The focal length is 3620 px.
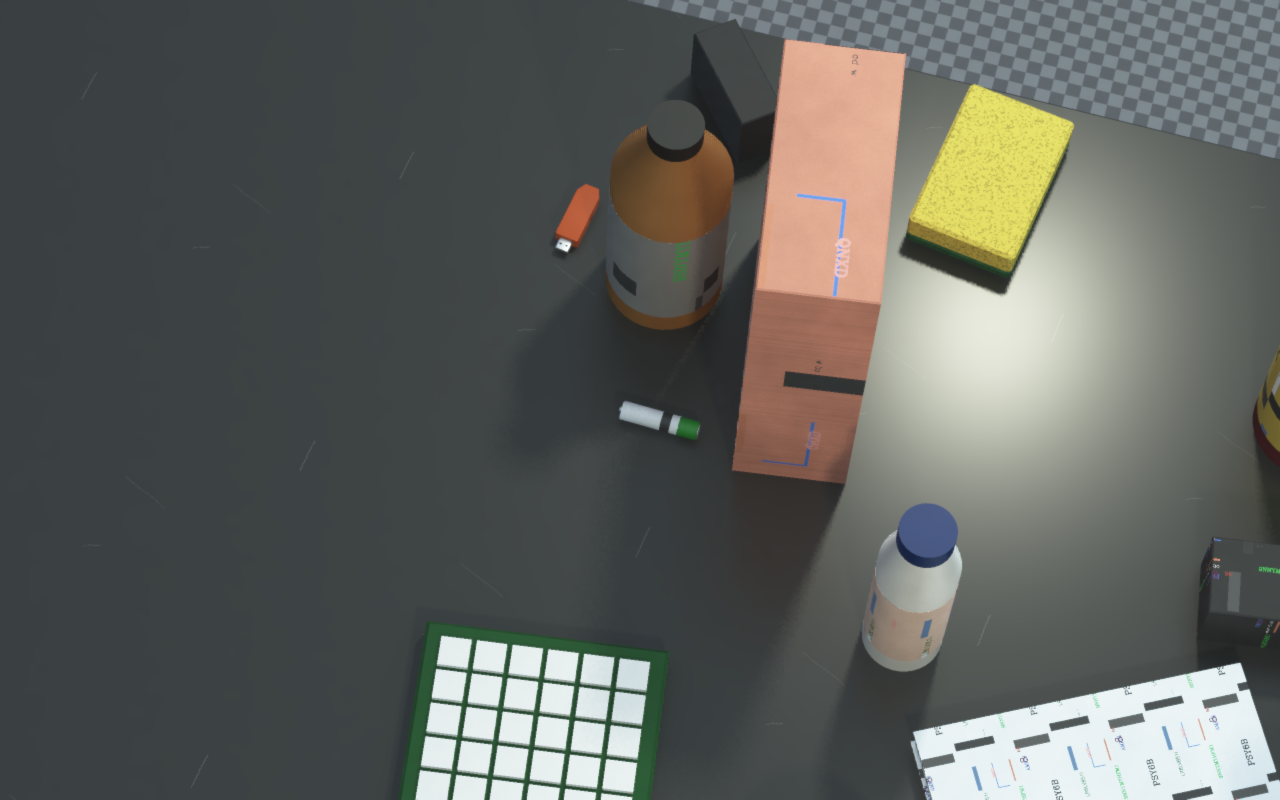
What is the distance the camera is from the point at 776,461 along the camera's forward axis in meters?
1.959

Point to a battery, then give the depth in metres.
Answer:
[659,420], 1.977 metres

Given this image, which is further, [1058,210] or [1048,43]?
[1048,43]

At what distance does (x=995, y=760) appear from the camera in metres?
1.891

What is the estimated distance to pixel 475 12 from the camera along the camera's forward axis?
210.0 cm

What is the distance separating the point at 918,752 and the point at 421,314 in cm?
37.2

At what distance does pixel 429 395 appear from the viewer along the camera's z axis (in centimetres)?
199.1

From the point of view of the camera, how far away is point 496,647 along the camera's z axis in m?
1.908

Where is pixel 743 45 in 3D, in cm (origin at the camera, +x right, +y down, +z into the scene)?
(5.9, -20.0, 204.4)

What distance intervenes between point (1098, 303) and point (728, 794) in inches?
14.24

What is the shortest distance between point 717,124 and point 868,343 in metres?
0.288

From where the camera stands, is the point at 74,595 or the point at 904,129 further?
the point at 904,129

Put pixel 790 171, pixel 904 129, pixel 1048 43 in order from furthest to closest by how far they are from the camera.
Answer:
pixel 1048 43 → pixel 904 129 → pixel 790 171

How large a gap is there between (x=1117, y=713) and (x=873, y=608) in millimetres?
143

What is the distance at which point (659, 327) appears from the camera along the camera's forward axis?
6.597 feet

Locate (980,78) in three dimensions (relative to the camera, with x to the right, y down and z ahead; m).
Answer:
(0.279, -0.264, 2.966)

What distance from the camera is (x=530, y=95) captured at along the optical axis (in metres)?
2.077

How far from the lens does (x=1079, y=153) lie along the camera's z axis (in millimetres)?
2071
